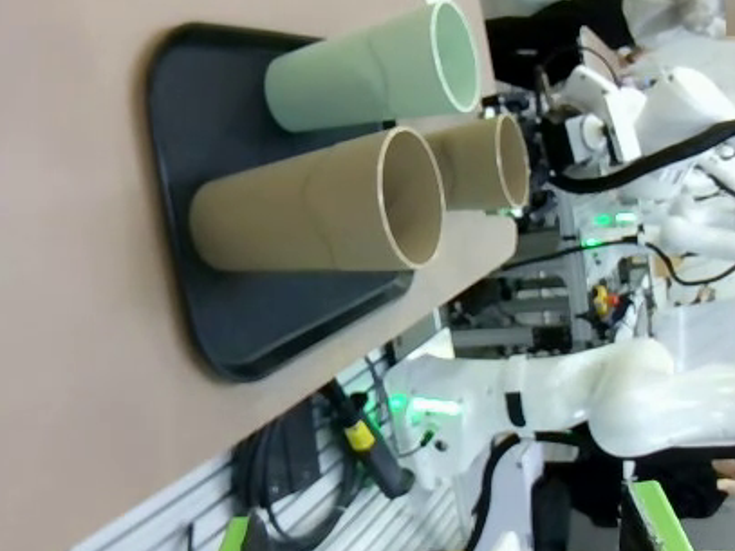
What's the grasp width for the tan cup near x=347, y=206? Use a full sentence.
A gripper closing on the tan cup near x=347, y=206 needs an opening of about 2.8 inches.
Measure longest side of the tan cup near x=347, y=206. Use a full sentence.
In the real world, the longest dimension of the tan cup near x=347, y=206 is about 6.7 inches.
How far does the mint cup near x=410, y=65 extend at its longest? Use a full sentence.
The actual length of the mint cup near x=410, y=65 is close to 6.7 inches.
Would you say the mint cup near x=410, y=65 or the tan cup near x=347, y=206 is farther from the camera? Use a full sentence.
Out of the mint cup near x=410, y=65 and the tan cup near x=347, y=206, the one further from the camera is the mint cup.
